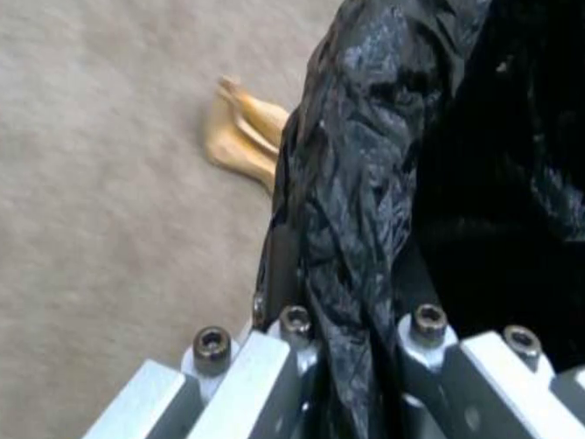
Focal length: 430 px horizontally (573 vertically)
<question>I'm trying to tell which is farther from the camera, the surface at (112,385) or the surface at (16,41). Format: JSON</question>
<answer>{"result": "surface at (16,41)"}</answer>
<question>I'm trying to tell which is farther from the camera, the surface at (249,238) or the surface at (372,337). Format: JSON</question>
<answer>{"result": "surface at (249,238)"}</answer>
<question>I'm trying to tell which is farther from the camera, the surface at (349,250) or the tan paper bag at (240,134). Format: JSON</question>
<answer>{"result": "tan paper bag at (240,134)"}</answer>
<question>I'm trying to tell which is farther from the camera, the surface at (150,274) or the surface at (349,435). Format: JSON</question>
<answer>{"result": "surface at (150,274)"}</answer>
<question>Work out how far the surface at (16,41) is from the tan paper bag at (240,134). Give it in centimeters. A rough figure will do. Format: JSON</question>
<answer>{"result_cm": 27}</answer>
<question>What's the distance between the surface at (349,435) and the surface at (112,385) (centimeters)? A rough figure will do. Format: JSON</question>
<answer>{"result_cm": 35}</answer>
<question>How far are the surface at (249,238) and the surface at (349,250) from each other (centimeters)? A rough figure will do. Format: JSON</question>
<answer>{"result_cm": 44}</answer>
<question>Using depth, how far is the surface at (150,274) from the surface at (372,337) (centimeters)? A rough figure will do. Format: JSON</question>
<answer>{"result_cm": 39}</answer>
